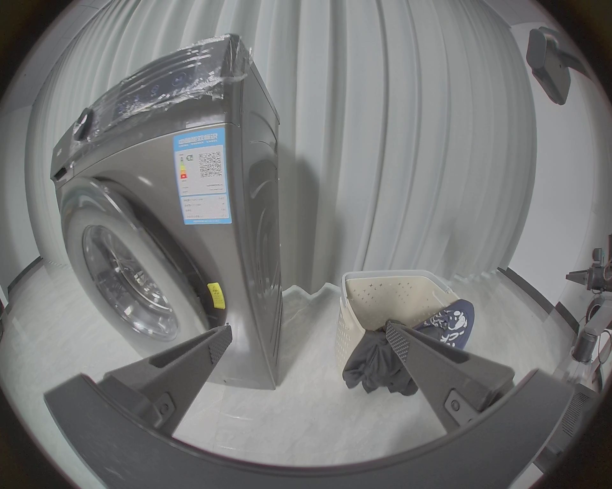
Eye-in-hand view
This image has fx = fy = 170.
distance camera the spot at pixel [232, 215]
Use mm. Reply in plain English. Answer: About 185 millimeters.
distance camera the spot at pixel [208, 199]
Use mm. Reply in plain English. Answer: About 172 millimeters.
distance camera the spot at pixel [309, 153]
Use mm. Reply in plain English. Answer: About 631 millimeters.
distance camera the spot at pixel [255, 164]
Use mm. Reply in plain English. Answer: About 238 millimeters.
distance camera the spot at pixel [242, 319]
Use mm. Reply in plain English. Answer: About 265 millimeters.
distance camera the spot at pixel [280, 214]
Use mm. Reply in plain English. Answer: About 716 millimeters.
